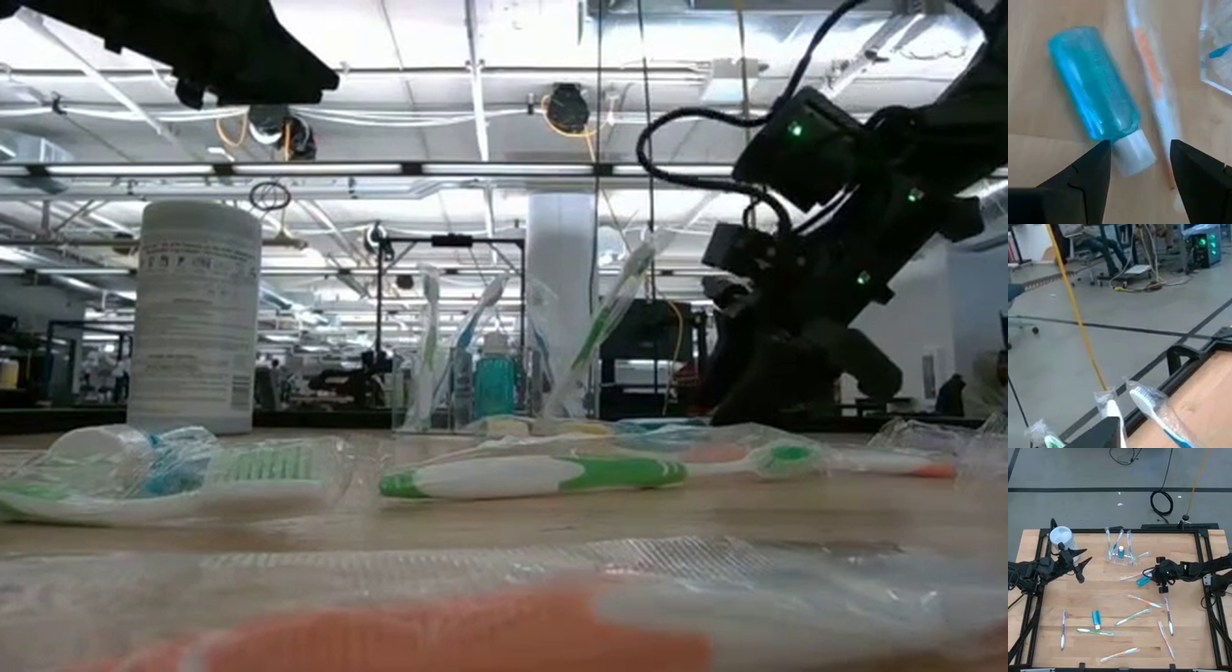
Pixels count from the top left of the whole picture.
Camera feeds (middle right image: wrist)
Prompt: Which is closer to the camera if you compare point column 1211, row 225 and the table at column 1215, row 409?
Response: the table at column 1215, row 409

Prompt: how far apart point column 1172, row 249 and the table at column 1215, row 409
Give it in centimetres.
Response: 455.1cm

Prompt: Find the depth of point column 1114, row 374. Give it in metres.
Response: 2.568m

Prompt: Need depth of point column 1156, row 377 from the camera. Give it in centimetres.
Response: 241.1cm

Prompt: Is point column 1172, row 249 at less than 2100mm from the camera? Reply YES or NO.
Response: NO

